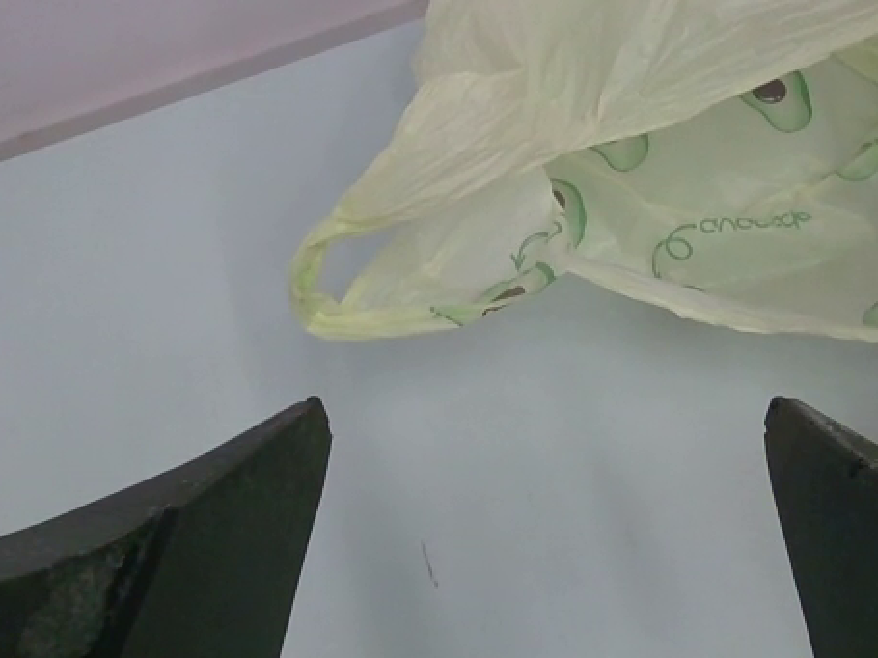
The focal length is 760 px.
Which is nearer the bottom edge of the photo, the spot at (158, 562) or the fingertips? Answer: the spot at (158, 562)
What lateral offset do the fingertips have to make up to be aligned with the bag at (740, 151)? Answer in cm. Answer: right by 13.0 centimetres
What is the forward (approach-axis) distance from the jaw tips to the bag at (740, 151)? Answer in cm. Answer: 31.5 centimetres
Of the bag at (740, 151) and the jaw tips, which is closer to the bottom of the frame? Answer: the jaw tips
